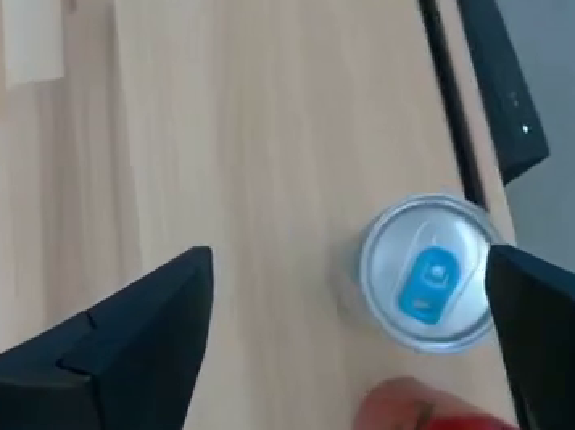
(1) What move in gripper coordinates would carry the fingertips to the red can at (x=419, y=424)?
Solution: 3.2 centimeters right, 10.3 centimeters down and 5.7 centimeters forward
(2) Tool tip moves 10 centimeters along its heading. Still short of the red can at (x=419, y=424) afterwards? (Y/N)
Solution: N
